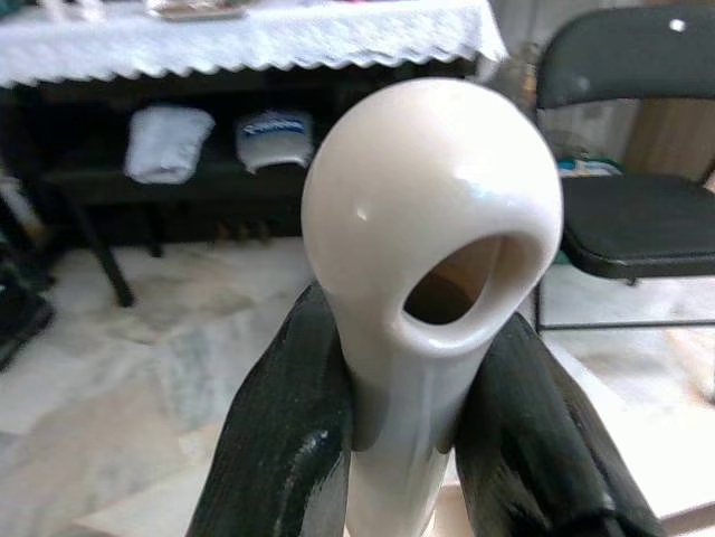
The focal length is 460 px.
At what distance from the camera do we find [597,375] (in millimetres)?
1063

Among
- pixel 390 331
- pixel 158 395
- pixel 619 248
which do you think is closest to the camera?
pixel 390 331

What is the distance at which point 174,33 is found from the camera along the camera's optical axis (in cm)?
94.5

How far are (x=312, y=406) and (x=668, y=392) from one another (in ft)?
3.97

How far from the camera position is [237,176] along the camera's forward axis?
3.353 ft

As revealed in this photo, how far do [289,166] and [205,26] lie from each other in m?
0.33

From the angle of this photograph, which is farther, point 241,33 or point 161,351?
point 161,351

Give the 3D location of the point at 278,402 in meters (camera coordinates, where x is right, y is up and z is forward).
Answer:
(-0.011, -0.019, 0.062)

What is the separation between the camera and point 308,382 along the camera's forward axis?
0.212 ft

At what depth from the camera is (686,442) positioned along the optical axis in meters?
0.92

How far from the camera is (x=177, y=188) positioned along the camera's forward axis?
1039mm

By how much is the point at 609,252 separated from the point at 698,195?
0.30 metres

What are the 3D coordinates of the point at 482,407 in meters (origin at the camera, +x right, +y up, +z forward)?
(0.019, -0.022, 0.071)

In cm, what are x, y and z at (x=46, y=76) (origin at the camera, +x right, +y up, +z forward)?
(-68.0, 40.7, 98.1)

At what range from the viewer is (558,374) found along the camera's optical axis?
0.07m

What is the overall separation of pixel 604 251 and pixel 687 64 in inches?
16.98

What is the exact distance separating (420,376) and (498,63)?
41.63 inches

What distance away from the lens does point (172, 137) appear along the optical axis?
1033 mm

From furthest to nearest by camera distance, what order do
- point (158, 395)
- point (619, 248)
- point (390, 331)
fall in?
1. point (158, 395)
2. point (619, 248)
3. point (390, 331)

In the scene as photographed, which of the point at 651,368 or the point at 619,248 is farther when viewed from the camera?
the point at 651,368

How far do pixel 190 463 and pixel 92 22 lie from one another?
95.1 cm

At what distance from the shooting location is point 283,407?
62 millimetres
